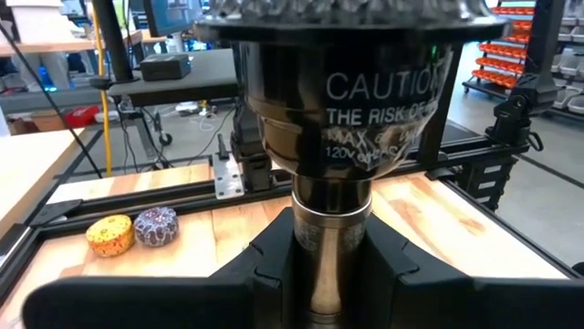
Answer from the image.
[INFO] farther object (the spot at <245, 122> | the spot at <388, 153>): the spot at <245, 122>
[INFO] the spot at <525, 132> compared to the spot at <204, 228>, nearer: the spot at <204, 228>
[INFO] the spot at <168, 239> distance from the spot at <525, 132>: 611 mm
[INFO] the spot at <168, 239> distance from viewpoint: 363 mm
